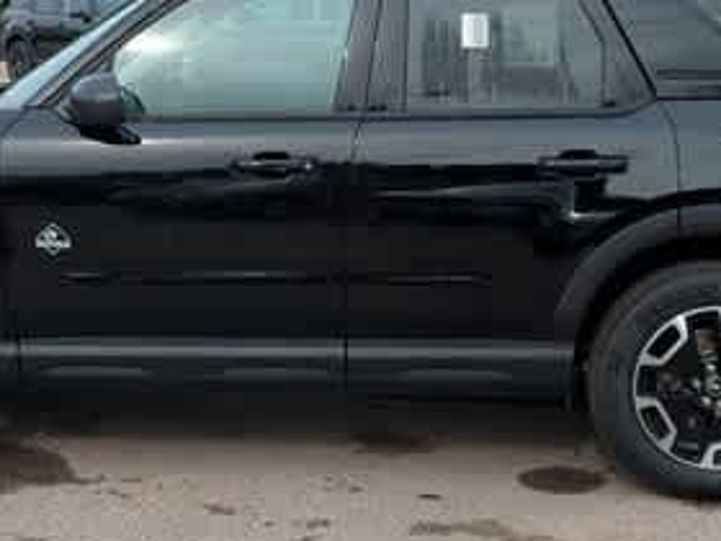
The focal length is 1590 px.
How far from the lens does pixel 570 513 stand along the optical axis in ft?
16.5

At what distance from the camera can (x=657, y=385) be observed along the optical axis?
5.11 metres

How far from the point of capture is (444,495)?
5182 millimetres

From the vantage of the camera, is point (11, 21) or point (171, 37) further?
point (11, 21)

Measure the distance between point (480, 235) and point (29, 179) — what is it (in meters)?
1.45

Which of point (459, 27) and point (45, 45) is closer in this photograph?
point (459, 27)

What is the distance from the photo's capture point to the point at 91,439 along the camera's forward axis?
18.8 ft

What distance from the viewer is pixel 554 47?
201 inches

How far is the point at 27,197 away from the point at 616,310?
1916mm

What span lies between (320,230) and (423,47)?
68 cm

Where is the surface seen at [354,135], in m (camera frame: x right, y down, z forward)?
(-0.02, -0.43, 5.03)

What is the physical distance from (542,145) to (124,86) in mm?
1359

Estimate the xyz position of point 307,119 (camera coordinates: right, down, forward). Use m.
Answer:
(-0.17, -0.48, 5.07)

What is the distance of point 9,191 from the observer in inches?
199

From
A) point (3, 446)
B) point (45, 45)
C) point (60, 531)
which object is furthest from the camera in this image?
point (45, 45)

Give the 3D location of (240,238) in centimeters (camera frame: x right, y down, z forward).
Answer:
(-38, -10, 504)

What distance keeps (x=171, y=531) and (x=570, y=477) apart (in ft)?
4.63

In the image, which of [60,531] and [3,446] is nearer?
[60,531]

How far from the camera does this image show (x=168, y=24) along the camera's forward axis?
16.9ft

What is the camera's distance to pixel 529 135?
198 inches

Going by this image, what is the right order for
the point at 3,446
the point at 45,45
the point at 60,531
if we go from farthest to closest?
1. the point at 45,45
2. the point at 3,446
3. the point at 60,531

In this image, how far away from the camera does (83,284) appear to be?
5.08 meters

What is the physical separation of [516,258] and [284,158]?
797mm
